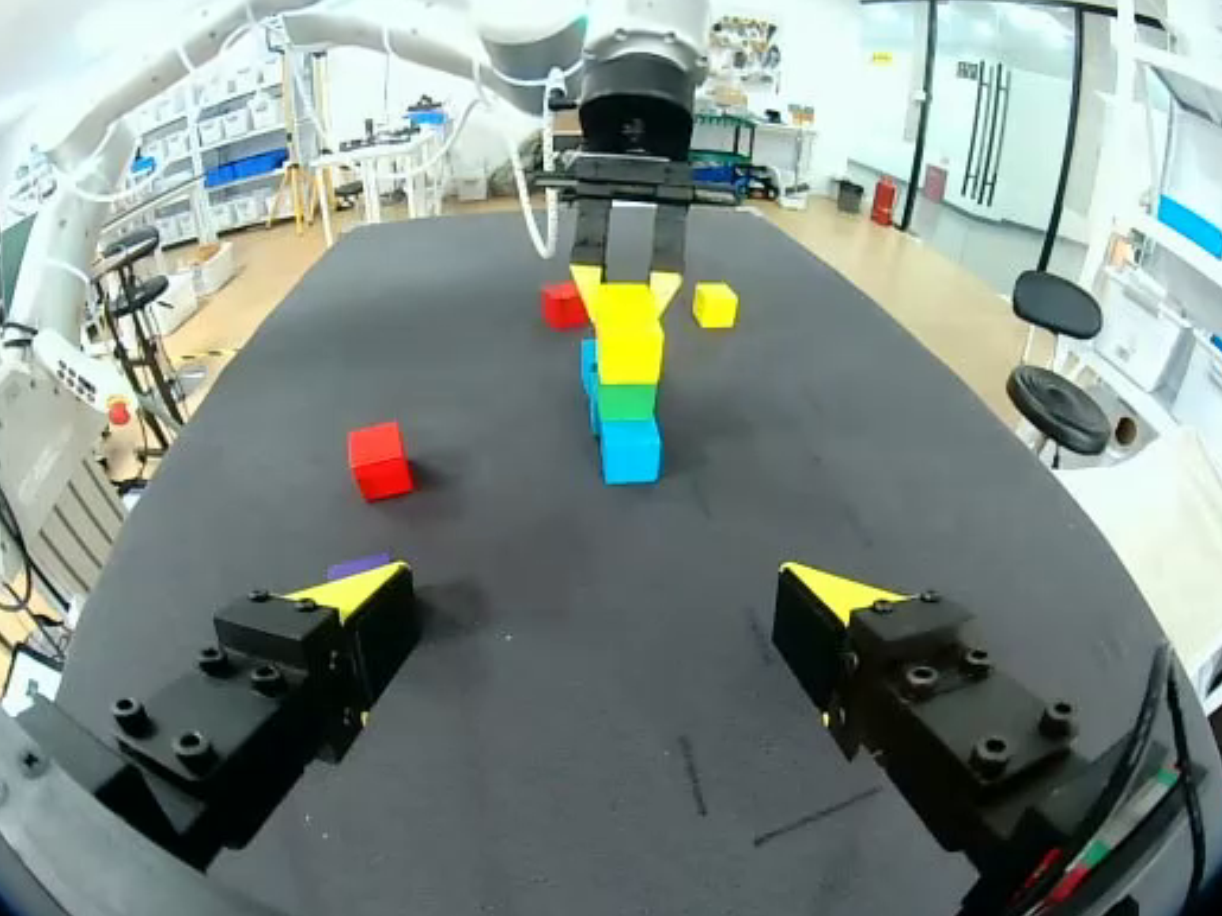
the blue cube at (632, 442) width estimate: 3.2 cm.
